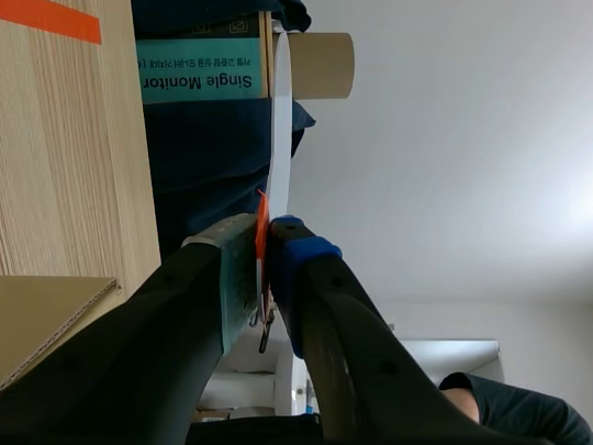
measured depth of the spot at pixel (x=540, y=330) = 7.7ft.
measured depth of the spot at pixel (x=543, y=201) = 5.0ft.
measured depth of the spot at pixel (x=428, y=64) = 3.4ft.
measured depth of the spot at pixel (x=490, y=296) = 7.6ft.
measured depth of the spot at pixel (x=416, y=138) = 4.2ft.
measured depth of the spot at pixel (x=592, y=149) = 4.1ft.
the spot at pixel (x=87, y=368) z distance from camera = 0.2ft.
true distance the spot at pixel (x=543, y=201) to the spot at pixel (x=87, y=368) = 5.7ft.
